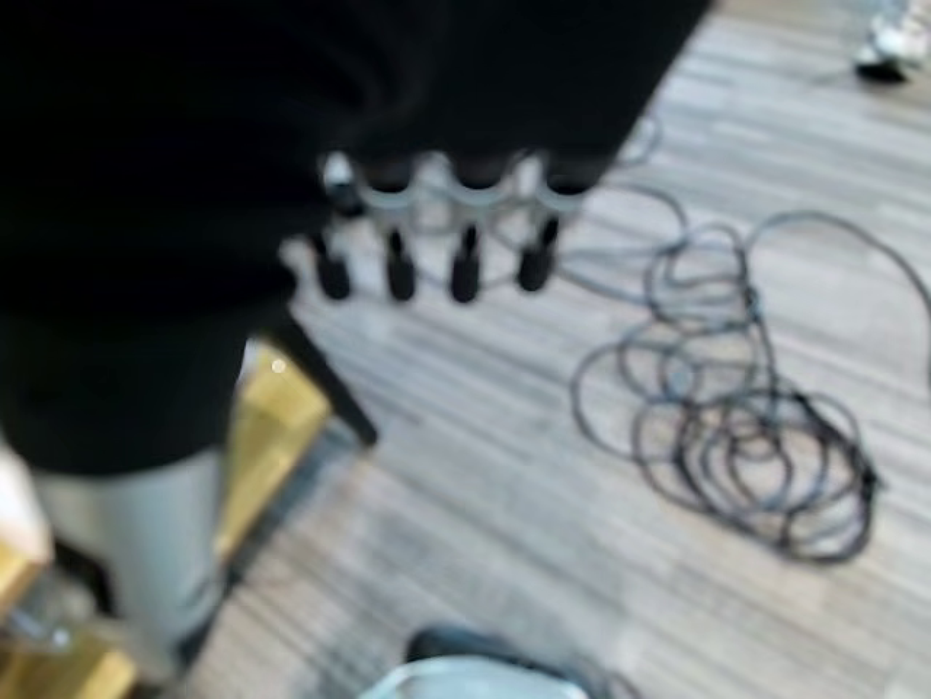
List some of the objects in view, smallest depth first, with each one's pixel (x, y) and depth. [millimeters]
- shoe: [447, 638]; 509 mm
- black coiled cable: [717, 431]; 581 mm

